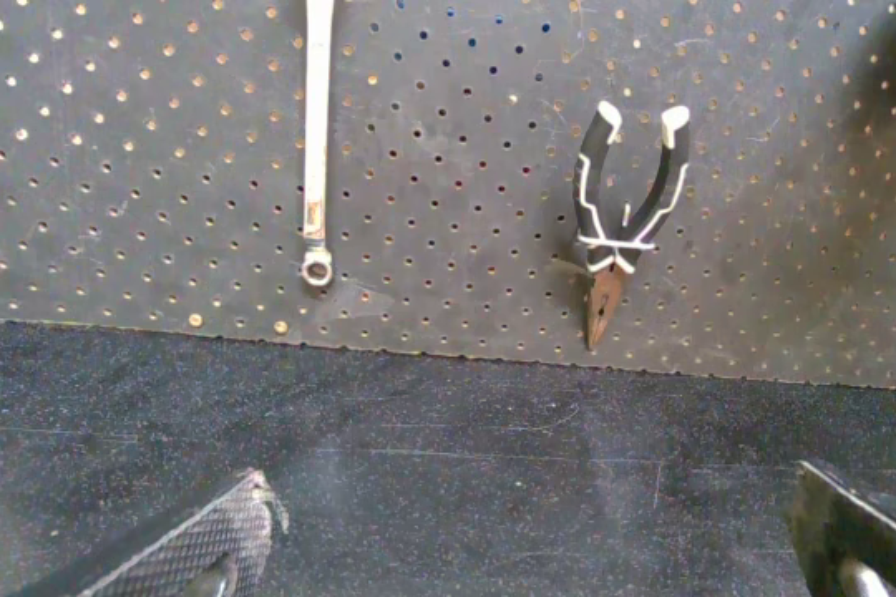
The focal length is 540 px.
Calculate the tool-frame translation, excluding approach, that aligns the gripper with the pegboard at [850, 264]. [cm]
Move 21.8 cm to the right and 6.4 cm down.
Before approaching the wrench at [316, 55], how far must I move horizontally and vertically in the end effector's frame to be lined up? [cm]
To line the gripper up with the wrench at [316, 55] in its own frame, it should move 11.6 cm to the left and 6.5 cm up.
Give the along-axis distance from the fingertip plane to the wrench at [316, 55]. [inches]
Around 9.5 in forward.
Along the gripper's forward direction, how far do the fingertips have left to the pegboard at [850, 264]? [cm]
I'd say 27.0 cm.
